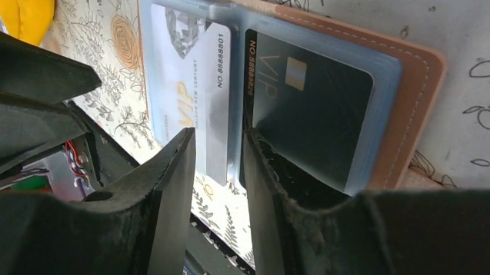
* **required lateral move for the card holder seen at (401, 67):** right
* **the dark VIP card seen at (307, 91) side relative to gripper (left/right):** right
